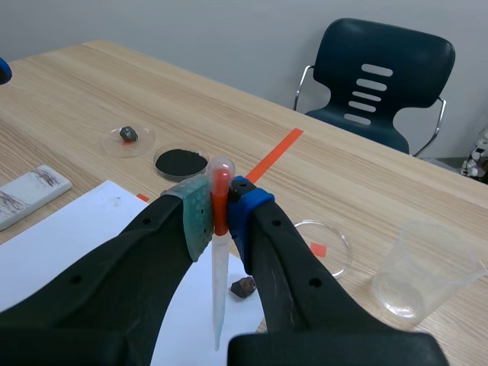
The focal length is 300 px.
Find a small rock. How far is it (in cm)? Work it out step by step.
Pixel: (245, 286)
Edges: (239, 279), (247, 296)
Size in pixels = √((247 - 239)² + (296 - 279)²) = 19 px
Physical size ≈ 2.0 cm
Distance = focal length × physical size / size in pixels = 300 × 2.0 / 19 = 31.6 cm
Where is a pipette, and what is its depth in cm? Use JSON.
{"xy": [221, 169], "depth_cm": 10.3}
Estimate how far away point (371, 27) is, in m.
1.017
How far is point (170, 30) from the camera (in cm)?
103.8
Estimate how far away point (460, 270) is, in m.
0.303
